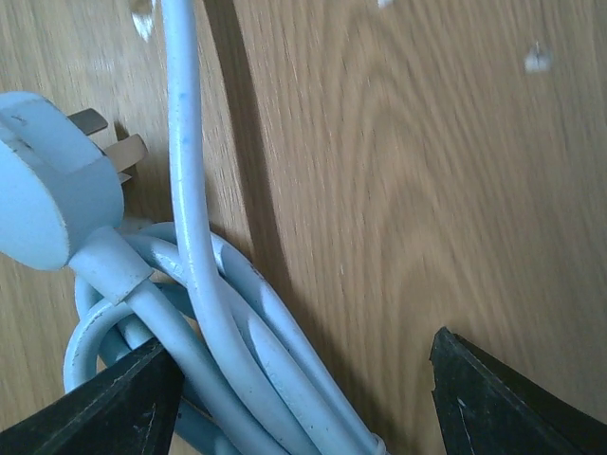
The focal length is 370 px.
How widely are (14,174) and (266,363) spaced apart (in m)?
0.060

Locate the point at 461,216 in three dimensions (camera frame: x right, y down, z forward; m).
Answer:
(0.040, -0.003, 0.095)

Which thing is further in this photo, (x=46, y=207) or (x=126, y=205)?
(x=126, y=205)

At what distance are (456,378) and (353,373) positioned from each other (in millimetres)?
26

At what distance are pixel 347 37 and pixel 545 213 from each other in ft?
0.225

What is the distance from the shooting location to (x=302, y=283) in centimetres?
10.0

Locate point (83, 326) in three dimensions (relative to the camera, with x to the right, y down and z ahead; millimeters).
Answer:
(-52, 23, 87)

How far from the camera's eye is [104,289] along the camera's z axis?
0.253 feet

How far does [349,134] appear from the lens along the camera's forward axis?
98 millimetres

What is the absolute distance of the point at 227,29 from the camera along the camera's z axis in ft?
0.330

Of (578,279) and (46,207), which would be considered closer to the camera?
(46,207)

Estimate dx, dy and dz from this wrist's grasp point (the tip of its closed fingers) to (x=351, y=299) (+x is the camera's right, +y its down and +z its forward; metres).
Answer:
(0.012, -0.014, 0.003)

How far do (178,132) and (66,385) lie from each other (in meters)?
0.066

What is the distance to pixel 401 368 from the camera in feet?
0.319

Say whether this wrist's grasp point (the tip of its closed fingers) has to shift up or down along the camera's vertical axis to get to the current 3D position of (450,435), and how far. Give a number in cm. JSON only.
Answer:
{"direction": "down", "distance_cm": 1.8}

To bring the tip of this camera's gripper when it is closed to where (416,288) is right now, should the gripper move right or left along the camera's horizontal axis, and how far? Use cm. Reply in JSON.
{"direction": "right", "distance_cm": 2.9}

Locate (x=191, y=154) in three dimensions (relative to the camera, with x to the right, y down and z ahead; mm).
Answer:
(-24, -16, 78)

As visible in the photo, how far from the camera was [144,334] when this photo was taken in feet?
0.297

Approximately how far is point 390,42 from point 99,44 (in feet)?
0.266

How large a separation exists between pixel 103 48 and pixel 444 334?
12.1cm

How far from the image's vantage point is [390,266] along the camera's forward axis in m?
0.097

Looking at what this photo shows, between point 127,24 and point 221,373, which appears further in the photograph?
point 127,24

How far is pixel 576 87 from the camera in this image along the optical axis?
0.303ft

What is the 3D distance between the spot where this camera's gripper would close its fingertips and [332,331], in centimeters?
0.9

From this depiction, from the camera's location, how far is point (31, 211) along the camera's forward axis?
7.0cm
